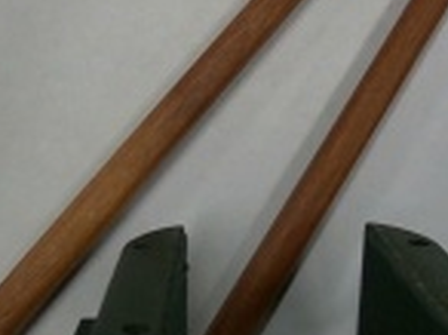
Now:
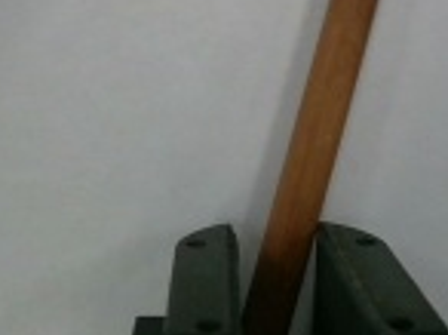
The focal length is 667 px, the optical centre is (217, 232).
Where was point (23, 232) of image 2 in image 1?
out of view
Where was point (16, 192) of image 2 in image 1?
out of view
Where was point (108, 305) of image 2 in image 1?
out of view
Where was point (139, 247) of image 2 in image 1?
out of view
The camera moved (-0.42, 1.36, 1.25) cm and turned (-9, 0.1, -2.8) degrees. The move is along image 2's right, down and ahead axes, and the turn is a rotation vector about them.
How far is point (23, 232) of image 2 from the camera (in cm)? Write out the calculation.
Same point in image 1: out of view, so can't triangulate
Depth by eye ≈ 10.6 cm
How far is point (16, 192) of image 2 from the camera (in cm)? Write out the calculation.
Same point in image 1: out of view, so can't triangulate
Depth by eye ≈ 10.5 cm
